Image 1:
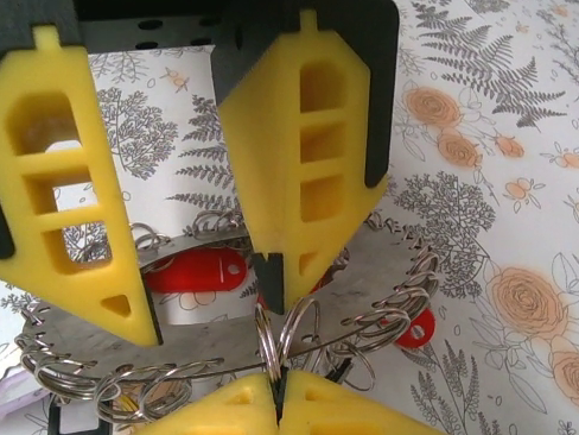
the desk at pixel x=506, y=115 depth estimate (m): 0.334
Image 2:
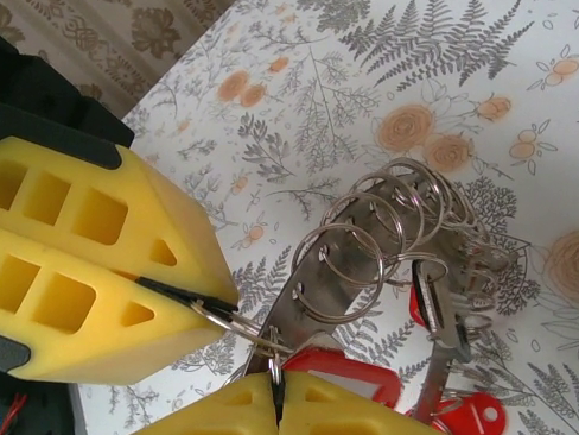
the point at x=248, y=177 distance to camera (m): 0.386
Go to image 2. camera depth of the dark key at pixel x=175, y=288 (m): 0.091
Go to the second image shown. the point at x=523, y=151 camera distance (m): 0.267
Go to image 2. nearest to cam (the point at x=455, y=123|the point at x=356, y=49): point at x=455, y=123
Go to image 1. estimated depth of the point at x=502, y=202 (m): 0.282
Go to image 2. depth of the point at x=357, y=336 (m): 0.263
